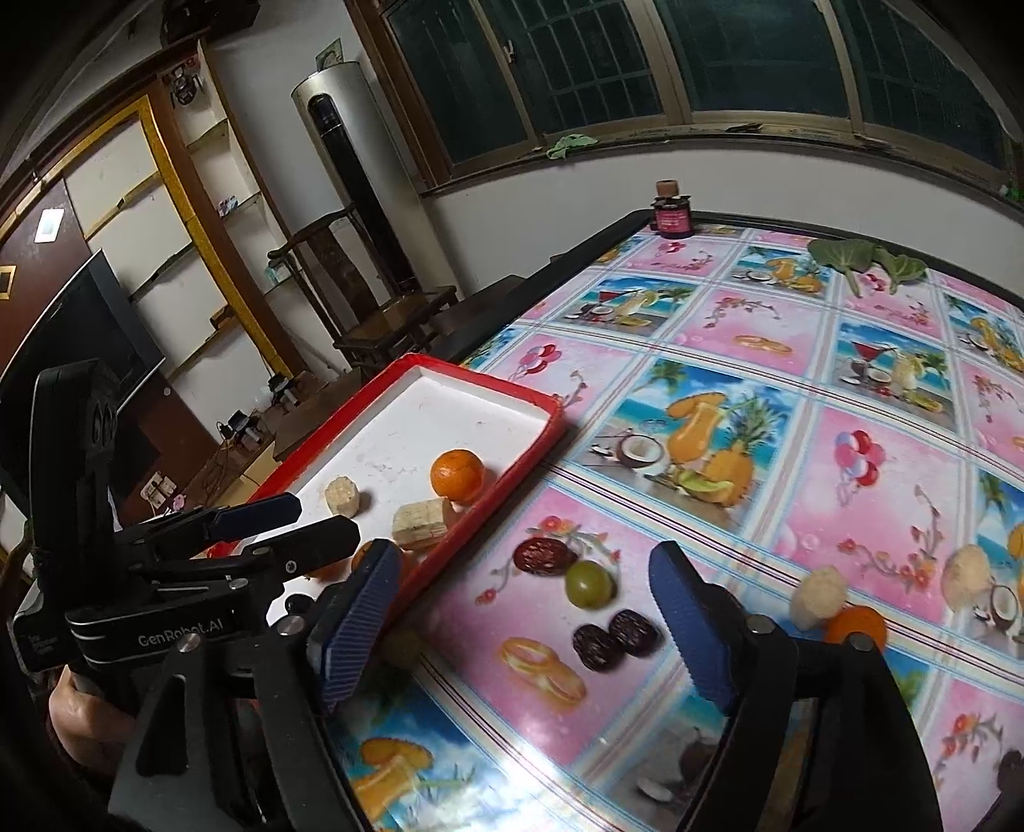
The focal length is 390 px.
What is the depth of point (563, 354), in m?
0.371
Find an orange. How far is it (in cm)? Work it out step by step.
Pixel: (456, 472)
Opposite edges: (431, 471), (484, 479)
Size in pixels = √((484 - 431)² + (479 - 471)²) = 54 px
Real size ≈ 3.6 cm
Distance from the camera = focal length · real size / size in pixels = 390 · 3.6 / 54 = 26.0 cm
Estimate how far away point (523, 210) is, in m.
1.542
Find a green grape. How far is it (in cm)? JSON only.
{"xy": [588, 582], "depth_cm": 18.6}
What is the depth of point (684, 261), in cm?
44.5
